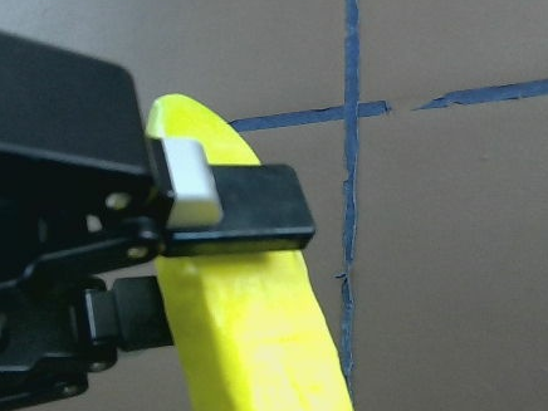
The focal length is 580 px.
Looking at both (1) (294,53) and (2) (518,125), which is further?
(1) (294,53)

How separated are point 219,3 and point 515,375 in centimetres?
33.6

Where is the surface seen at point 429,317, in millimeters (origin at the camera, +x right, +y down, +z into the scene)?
(89, 64, 336)

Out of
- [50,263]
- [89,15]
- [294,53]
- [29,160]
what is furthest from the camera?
[89,15]

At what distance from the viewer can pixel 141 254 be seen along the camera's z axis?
118 millimetres

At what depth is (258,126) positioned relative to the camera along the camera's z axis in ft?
1.358

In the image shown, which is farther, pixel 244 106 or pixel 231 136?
pixel 244 106

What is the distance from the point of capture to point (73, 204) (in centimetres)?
10.4

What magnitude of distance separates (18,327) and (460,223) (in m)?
0.268

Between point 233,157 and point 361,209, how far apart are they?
226 mm

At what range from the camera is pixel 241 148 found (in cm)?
15.8

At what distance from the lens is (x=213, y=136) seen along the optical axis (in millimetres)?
154

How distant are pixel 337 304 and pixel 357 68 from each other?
0.160m

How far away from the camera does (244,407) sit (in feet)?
0.393

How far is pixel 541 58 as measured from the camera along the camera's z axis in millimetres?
360

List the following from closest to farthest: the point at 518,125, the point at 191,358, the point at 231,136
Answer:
the point at 191,358
the point at 231,136
the point at 518,125

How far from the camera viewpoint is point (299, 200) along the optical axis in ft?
0.469

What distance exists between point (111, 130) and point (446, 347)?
0.274 m

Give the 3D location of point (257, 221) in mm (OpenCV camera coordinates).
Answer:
(-4, 4, 133)

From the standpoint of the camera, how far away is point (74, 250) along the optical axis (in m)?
0.112

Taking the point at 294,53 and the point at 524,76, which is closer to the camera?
the point at 524,76

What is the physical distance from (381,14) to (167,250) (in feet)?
1.080

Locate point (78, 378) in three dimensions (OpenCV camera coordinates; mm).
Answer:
(-52, 46, 151)
